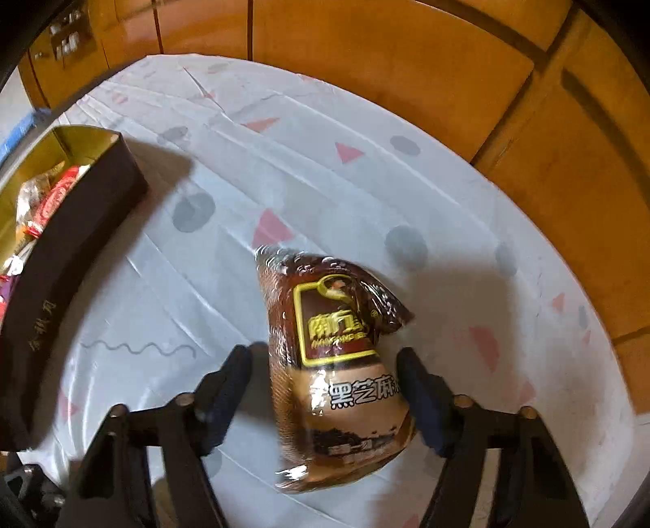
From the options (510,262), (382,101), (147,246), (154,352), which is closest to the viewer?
(154,352)

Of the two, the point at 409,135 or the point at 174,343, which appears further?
the point at 409,135

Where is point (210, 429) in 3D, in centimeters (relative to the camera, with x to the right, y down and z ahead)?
(-3.8, 4.9, 6.6)

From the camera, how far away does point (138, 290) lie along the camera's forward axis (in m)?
0.120

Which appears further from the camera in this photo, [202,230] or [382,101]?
[382,101]

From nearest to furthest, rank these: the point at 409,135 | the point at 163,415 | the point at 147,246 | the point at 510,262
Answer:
the point at 163,415 < the point at 147,246 < the point at 510,262 < the point at 409,135

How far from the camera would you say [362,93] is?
239mm

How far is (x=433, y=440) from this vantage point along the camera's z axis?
0.219 ft

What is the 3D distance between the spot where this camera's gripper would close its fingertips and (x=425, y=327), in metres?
0.061

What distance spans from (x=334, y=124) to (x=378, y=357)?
0.196m

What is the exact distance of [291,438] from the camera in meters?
0.094

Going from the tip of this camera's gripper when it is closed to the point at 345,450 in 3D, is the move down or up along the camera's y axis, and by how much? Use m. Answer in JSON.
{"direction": "down", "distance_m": 0.034}

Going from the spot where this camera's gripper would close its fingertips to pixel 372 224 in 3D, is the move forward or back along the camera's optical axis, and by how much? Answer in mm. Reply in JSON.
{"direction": "forward", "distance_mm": 27}

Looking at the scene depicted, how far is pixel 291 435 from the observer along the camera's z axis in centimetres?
9.4

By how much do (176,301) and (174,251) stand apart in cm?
3.2

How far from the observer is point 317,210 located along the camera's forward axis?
0.154 m

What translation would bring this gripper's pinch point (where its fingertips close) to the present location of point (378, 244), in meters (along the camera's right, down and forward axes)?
(0.033, -0.060, 0.022)

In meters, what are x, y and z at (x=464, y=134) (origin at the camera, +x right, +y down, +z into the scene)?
(0.154, -0.161, 0.204)

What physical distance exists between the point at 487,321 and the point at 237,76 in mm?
368

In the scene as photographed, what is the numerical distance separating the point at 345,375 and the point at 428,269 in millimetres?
94

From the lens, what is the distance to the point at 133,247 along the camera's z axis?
0.128m

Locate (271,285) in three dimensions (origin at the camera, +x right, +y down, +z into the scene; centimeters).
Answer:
(-2.4, 0.1, 11.5)

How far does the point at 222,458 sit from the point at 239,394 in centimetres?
4.7

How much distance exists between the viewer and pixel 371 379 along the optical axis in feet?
0.309

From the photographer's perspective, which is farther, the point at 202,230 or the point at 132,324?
the point at 202,230

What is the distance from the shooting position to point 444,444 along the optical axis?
60 mm

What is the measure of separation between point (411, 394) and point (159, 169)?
0.735 ft
